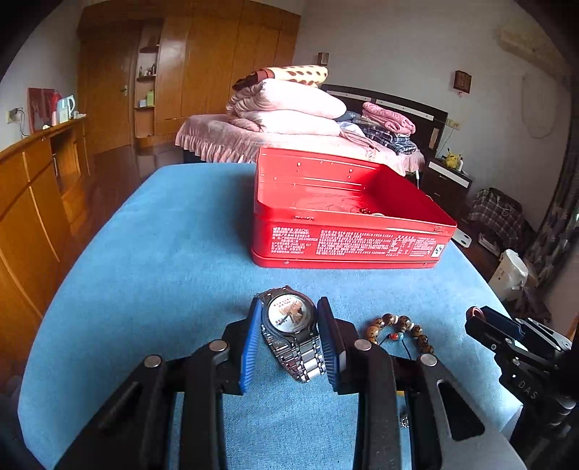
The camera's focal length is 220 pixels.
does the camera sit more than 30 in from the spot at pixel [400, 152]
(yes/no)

yes

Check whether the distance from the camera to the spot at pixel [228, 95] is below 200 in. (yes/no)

yes

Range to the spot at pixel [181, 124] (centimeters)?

roughly 263.9 cm

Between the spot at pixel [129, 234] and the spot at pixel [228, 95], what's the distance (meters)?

roughly 3.534 m

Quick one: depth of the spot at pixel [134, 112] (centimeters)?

roughly 227.2 cm

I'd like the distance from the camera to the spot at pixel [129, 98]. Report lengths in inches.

roughly 83.9 in

